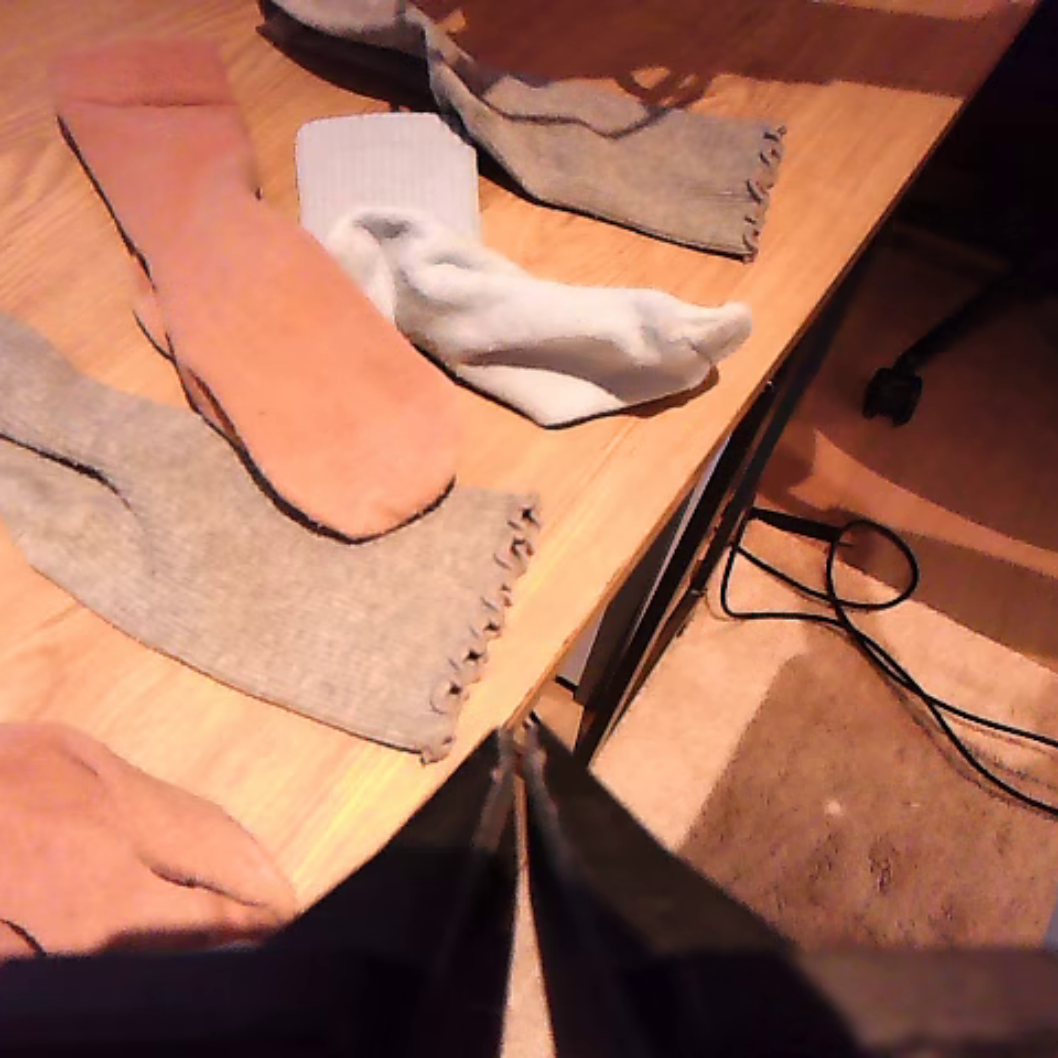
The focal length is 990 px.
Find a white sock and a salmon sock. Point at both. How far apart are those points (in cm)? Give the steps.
White sock: at (565, 351), depth ~ 31.4 cm
Salmon sock: at (296, 369), depth ~ 30.3 cm
Difference across the image ~ 8.3 cm
Depth difference = 31.4 - 30.3 = 1.1 cm
Straight-line distance = sqrt(difference across the image**2 + depth difference**2) = sqrt(8.3**2 + 1.1**2) = 8.4 cm
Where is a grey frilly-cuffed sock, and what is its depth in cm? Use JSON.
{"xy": [124, 497], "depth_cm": 29.2}
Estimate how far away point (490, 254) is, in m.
0.33
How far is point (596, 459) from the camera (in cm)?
32.5
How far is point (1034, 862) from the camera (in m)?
1.04
